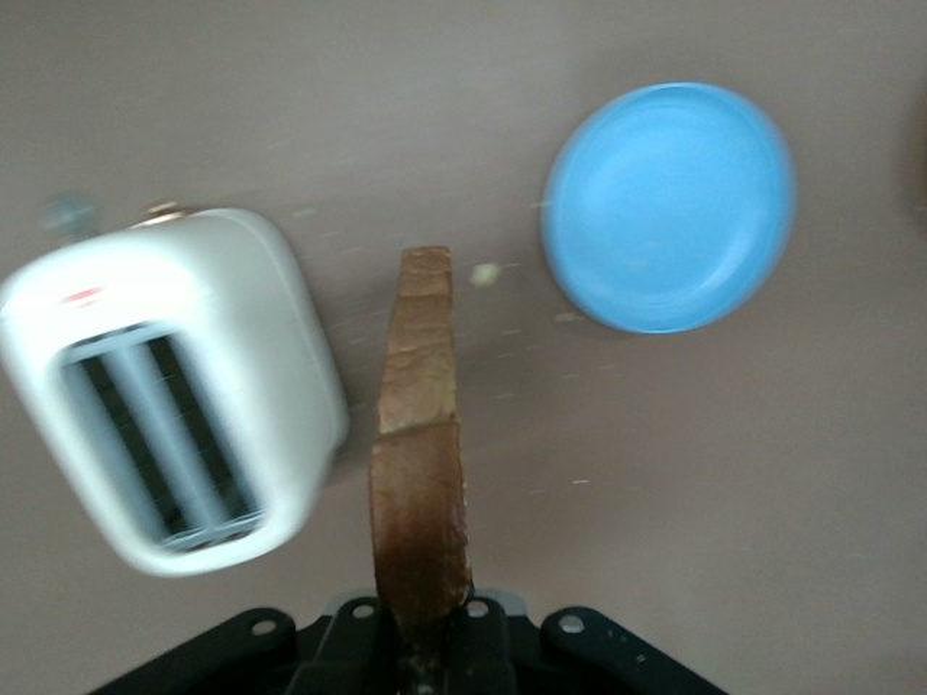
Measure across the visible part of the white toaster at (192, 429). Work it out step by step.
Actual size ≈ 21.5 cm
Edges: (122, 232), (240, 561)
Apparent size = √((240 − 122)² + (561 − 232)²) = 350 px
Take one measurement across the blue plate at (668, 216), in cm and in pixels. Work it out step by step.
Actual size ≈ 19.8 cm
Edges: (669, 84), (669, 330)
Apparent size = 330 − 84 = 246 px
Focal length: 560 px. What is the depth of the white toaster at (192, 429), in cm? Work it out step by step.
Distance = focal length × actual size ÷ apparent size = 560 × 21.5 ÷ 350 = 34.4 cm
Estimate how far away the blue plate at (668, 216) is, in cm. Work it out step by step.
Distance = focal length × actual size ÷ apparent size = 560 × 19.8 ÷ 246 = 45.1 cm
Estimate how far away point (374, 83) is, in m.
0.433
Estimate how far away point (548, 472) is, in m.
0.544
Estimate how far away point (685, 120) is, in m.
0.444
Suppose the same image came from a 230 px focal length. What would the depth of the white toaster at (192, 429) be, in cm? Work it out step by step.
Distance = focal length × actual size ÷ apparent size = 230 × 21.5 ÷ 350 = 14.1 cm
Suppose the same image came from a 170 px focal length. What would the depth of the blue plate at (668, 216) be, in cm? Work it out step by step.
Distance = focal length × actual size ÷ apparent size = 170 × 19.8 ÷ 246 = 13.7 cm
